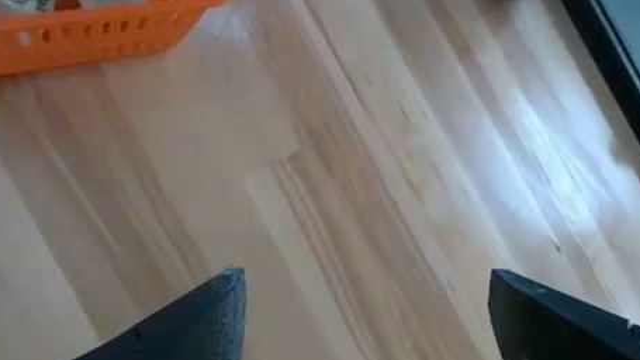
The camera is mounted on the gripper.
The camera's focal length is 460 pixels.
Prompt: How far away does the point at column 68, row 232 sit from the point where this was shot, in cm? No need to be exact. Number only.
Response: 19

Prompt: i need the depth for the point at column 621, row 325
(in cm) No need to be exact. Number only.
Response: 7

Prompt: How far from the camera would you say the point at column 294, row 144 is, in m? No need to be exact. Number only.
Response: 0.25

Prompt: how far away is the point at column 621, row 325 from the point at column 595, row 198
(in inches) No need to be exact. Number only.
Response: 12

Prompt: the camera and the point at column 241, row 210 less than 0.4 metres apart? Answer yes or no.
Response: Yes.

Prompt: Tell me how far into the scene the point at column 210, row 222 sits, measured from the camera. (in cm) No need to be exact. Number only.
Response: 22

